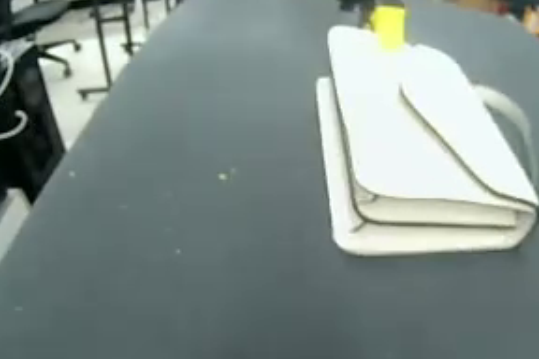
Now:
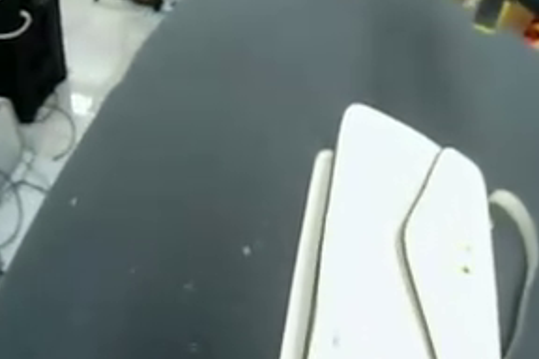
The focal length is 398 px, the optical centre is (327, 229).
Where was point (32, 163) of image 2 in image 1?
hidden
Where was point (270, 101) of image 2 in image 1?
[235, 83]
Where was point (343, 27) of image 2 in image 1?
[292, 27]
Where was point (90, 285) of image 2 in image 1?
[89, 227]
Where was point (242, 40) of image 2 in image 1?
[205, 51]
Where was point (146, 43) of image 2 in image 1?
[125, 70]
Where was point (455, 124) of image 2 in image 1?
hidden
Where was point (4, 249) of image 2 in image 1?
hidden
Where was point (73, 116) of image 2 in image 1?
hidden
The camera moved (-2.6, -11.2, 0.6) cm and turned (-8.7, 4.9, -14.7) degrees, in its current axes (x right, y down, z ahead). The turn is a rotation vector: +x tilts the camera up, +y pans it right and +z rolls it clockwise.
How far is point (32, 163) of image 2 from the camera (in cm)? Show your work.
Match in image 1: hidden, so can't triangulate
Depth by eye ≈ 90.3 cm
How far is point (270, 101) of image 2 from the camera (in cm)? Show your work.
Match in image 1: (235, 83)
Lens distortion: too large to triangulate
Depth by eye ≈ 33.5 cm
